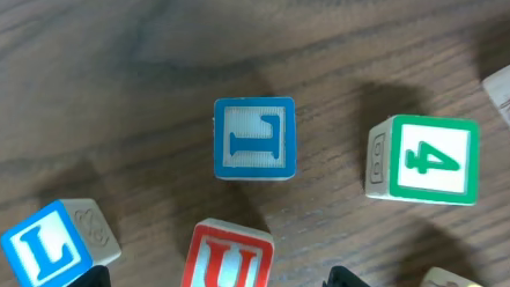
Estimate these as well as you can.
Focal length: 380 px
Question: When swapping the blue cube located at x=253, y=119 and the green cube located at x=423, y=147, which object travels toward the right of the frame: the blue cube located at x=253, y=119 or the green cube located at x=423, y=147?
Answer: the blue cube

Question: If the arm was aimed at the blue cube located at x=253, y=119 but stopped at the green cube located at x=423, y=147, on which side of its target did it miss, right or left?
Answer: right

